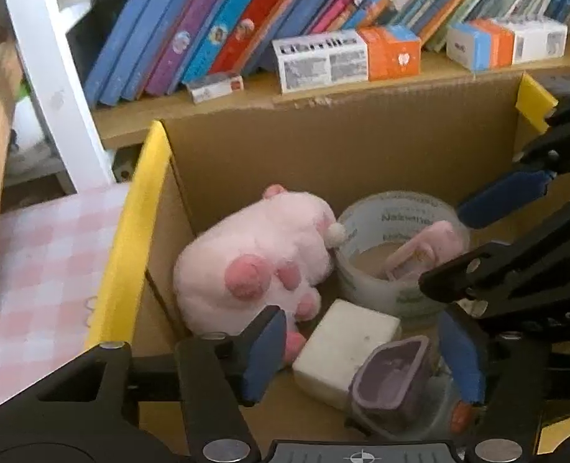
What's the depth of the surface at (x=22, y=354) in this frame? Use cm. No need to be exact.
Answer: 30 centimetres
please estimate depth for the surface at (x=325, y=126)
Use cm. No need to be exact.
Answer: 28 centimetres
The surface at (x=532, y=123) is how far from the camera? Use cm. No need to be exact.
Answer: 25 centimetres
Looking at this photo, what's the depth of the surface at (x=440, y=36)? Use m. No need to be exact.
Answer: 0.47 metres
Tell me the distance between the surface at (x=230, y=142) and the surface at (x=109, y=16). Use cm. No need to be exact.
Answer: 28 centimetres
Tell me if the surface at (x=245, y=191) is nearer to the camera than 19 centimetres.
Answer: no
